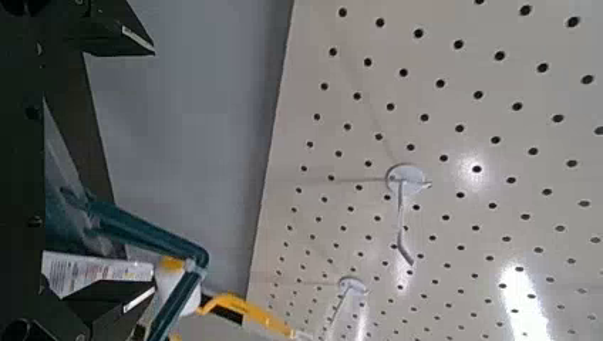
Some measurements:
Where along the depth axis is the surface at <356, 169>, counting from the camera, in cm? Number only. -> 29.6
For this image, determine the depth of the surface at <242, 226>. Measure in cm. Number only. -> 43.4
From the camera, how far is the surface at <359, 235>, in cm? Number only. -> 33.8
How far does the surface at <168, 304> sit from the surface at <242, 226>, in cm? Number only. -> 22.7
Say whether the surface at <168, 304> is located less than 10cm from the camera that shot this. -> no
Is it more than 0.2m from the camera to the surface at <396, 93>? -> yes
